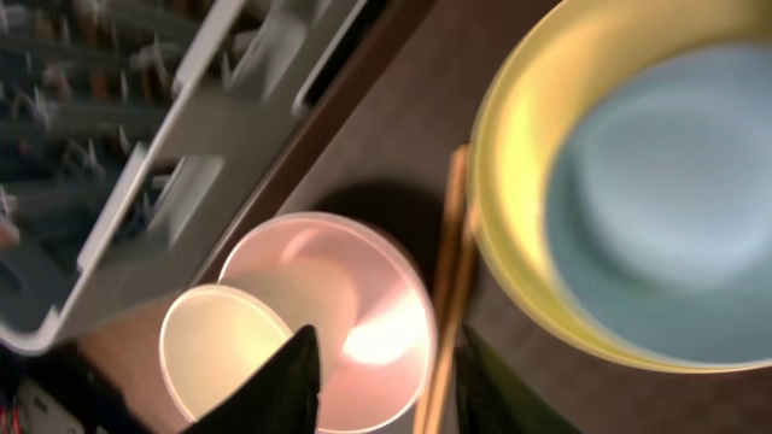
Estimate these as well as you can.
Side of the gripper the yellow plate at <598, 37> is on (as seen in the image): right
To line up with the light blue bowl at <660, 192>, the gripper should sidestep right.
Vertical direction in the photo, the yellow plate at <598, 37> to the light blue bowl at <660, 192>: down.
